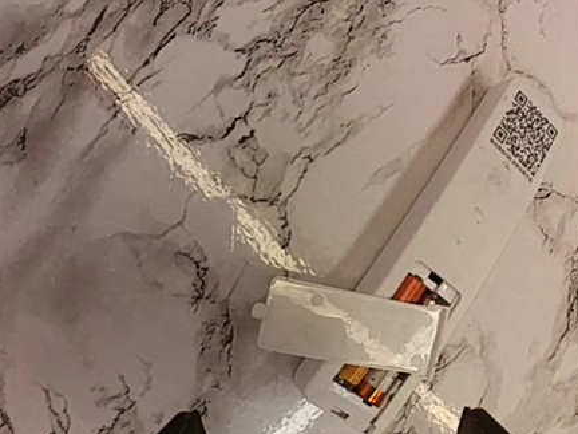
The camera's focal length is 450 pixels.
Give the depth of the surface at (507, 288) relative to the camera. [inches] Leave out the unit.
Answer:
7.0
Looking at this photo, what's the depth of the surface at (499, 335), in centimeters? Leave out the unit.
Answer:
17.7
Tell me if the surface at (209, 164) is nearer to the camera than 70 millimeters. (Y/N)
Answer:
N.
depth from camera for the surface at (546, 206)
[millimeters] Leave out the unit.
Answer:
183
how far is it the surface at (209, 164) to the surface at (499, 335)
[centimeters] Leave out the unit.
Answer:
14.0
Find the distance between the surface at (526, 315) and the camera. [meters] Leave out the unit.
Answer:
0.180
